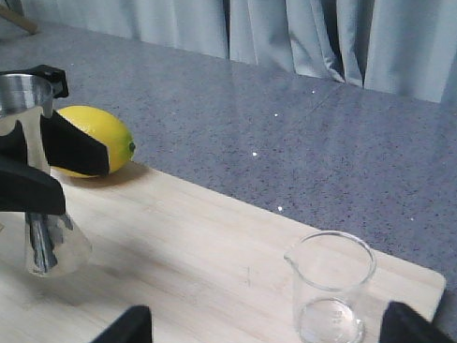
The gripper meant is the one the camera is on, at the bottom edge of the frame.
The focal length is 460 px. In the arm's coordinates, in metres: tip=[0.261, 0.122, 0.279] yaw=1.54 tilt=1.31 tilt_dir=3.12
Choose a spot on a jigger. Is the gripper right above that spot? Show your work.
Jigger: pixel (41, 242)
Where the gripper would land: below the picture
Gap right in the picture ≈ -0.144 m
Gap up in the picture ≈ 0.147 m
Picture right, in the arm's axes = (cos(yaw), sin(yaw)) = (cos(1.54), sin(1.54)) = (0.031, 1.000)
Picture up, in the arm's axes = (-sin(yaw), cos(yaw)) = (-1.000, 0.031)
Move = gap right × picture right + gap up × picture up = -0.144 × (0.031, 1.000) + 0.147 × (-1.000, 0.031) = (-0.151, -0.139) m
Target = tip + move = (0.261, 0.122) + (-0.151, -0.139) = (0.110, -0.017) m
Distance to move = √((-0.151)² + (-0.139)²) = 0.205 m
Lined up (within 0.02 m)? 0.205 ≥ 0.02, so no
